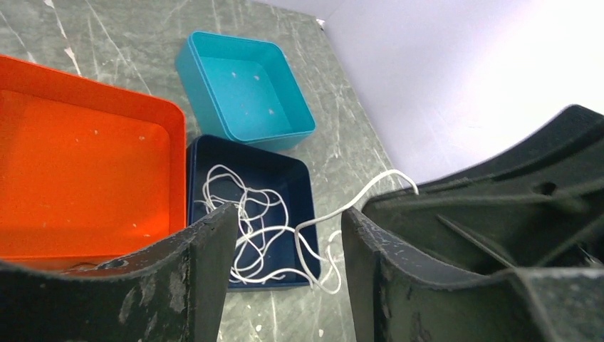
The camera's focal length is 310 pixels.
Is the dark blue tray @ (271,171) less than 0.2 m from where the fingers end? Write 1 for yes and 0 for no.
0

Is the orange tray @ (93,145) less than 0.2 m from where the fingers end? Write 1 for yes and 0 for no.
0

